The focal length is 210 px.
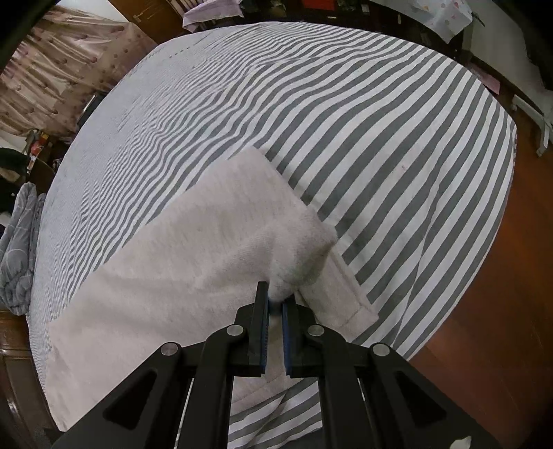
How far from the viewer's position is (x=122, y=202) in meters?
0.23

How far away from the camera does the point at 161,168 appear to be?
0.718ft

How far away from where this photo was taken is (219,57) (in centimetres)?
26.6

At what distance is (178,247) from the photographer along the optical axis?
15.1cm

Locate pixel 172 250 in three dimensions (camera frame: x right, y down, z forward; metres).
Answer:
(-0.079, 0.012, 0.152)

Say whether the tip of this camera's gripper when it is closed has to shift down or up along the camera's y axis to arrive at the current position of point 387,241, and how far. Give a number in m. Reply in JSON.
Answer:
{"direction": "up", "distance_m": 0.032}

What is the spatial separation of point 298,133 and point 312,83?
81mm

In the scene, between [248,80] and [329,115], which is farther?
[248,80]

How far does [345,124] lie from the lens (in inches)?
6.31

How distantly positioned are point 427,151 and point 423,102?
71mm

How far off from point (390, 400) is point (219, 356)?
58 mm

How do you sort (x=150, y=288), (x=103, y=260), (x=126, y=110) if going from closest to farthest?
(x=150, y=288) < (x=103, y=260) < (x=126, y=110)

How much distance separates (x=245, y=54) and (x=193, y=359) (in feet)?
1.23

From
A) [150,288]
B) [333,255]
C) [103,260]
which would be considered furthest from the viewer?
[103,260]

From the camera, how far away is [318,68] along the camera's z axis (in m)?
0.19

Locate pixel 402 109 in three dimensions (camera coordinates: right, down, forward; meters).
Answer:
(0.123, -0.121, 0.151)

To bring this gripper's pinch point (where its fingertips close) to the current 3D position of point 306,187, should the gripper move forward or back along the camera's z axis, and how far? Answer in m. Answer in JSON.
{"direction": "forward", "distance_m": 0.030}

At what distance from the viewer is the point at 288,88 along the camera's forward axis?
19.5cm

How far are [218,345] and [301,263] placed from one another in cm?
5.9

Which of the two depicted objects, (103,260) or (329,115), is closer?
(329,115)

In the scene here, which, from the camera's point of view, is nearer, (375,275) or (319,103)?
(375,275)

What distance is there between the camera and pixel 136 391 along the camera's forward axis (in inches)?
1.72

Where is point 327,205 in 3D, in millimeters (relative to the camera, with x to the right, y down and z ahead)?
(39, -21, 152)

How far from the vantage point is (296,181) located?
0.16 m

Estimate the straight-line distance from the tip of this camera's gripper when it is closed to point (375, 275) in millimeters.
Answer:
69

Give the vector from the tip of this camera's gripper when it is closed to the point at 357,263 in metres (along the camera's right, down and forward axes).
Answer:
(0.056, -0.017, 0.009)

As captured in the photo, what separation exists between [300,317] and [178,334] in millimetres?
101
